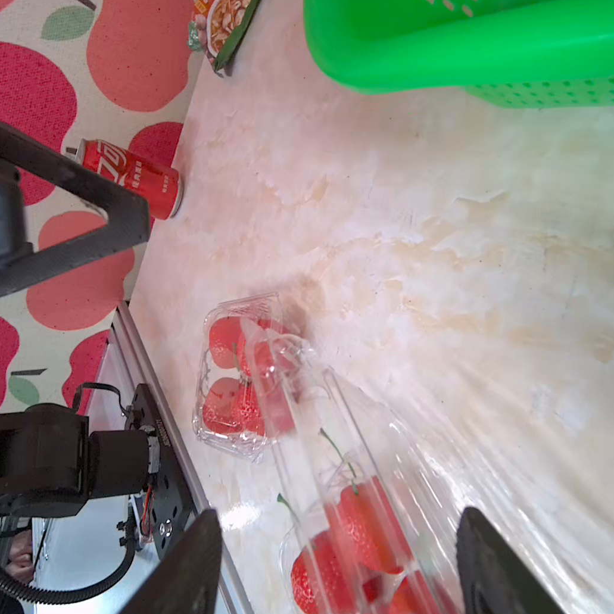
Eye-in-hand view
Can you confirm the jaws are lined up with the container at pixel (x=540, y=33) to within 4.9cm?
A) Yes
B) No
B
Relative to the gripper, how far over to the left or right is the strawberry at pixel (x=218, y=413)?
A) left: 9cm
B) right: 9cm
A
Along the gripper's forward direction, how far do the fingertips have left to the strawberry at pixel (x=218, y=413)?
A) 31cm
B) 5cm
C) 10cm
D) 17cm
D
